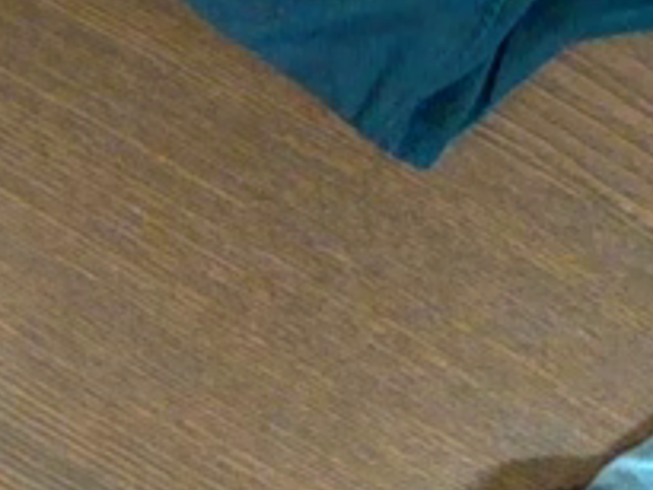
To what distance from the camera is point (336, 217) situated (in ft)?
0.894

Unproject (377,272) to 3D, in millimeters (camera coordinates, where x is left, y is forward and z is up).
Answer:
(-13, 274, -7)

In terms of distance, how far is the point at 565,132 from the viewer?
272mm

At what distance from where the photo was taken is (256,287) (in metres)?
0.274

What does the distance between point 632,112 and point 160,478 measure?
157 mm

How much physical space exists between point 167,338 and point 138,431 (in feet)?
0.087

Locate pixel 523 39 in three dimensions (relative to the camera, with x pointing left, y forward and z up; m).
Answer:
(-0.046, 0.246, 0.048)

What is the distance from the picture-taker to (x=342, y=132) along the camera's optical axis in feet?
0.889

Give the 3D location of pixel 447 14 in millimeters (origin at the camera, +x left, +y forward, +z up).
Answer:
(-26, 230, 51)

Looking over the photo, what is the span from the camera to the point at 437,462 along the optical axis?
278 mm

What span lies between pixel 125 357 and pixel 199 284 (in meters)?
0.028

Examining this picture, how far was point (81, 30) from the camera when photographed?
0.879 feet

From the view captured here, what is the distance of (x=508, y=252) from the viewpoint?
27.4cm

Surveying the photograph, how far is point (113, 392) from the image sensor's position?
10.83 inches

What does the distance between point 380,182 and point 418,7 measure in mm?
56

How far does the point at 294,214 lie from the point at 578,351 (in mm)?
83

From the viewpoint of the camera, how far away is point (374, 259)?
0.898ft

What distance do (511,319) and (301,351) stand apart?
5.6cm
